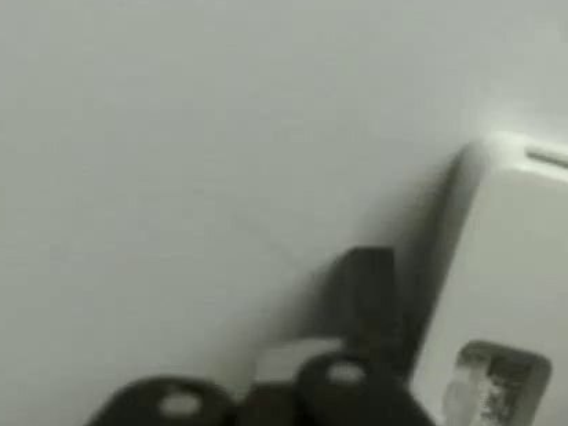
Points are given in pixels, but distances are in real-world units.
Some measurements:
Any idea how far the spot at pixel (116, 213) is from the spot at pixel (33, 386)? about 1.4 inches
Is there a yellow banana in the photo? No, there is no yellow banana in view.
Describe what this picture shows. A white, rounded object with a small window-like panel sits on the right against a plain pale surface, with blurry dark gripper parts at the bottom.
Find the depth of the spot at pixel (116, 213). about 6.4 inches
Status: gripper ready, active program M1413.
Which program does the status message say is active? The active program is M1413.
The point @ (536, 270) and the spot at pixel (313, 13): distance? about 2.0 inches
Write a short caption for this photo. A blurry wrist-camera view of a pale surface with a white rounded object at its edge.
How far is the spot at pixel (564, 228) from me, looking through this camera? about 5.7 inches
